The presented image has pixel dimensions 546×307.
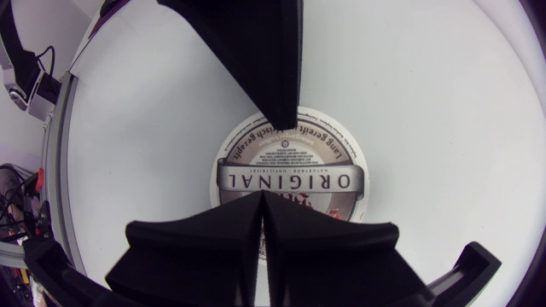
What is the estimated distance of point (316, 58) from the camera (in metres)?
0.138

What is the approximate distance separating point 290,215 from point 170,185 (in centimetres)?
9.7

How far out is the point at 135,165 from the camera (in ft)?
0.473

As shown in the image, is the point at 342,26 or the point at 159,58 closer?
the point at 342,26

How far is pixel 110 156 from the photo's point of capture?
0.155 m

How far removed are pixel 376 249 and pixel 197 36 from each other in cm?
22.2

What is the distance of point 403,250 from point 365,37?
0.559 feet

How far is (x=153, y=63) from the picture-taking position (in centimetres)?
17.8

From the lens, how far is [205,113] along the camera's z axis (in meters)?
0.142

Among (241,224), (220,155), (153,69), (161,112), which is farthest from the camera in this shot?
(153,69)

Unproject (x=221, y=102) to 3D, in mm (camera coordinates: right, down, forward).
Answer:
(-34, -31, 142)

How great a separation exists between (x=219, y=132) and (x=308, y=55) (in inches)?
3.56

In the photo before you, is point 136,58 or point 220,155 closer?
point 220,155

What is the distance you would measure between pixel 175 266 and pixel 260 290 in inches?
3.25

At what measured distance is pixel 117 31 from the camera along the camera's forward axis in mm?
252

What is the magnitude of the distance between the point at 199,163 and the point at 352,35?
0.165m

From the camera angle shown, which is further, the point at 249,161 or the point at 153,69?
the point at 153,69

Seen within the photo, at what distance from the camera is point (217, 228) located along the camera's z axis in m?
0.064

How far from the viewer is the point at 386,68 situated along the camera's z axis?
125 millimetres

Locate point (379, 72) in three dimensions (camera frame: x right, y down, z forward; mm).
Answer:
(88, -56, 125)

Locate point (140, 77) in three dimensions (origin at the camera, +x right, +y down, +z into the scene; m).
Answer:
(-0.142, -0.075, 0.177)

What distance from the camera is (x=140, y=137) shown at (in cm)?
15.1

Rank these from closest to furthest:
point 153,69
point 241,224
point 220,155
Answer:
point 241,224 < point 220,155 < point 153,69
